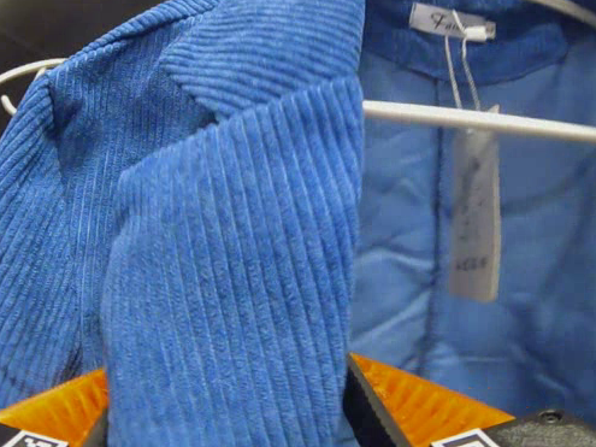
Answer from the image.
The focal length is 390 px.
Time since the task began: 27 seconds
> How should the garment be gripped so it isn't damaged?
Gently, by a fold of the fabric, without pulling the tag.
> am i right that the point at (489,100) is further from camera than the point at (306,166)
Write 1 for yes and 0 for no.
1
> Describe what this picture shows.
A ribbed garment with a paper tag hangs on a hanger, with a gripper's orange fingers at the bottom of the view.
> How far is the point at (225,101) from me, looking through this camera?
About 10.7 cm.
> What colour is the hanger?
White
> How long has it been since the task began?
27 seconds
> depth of the point at (281,42)
About 10.6 cm.
> Tell me if the blue corduroy jacket at (219,240) is beyond 20 cm from the camera. Write 1 for yes and 0 for no.
0
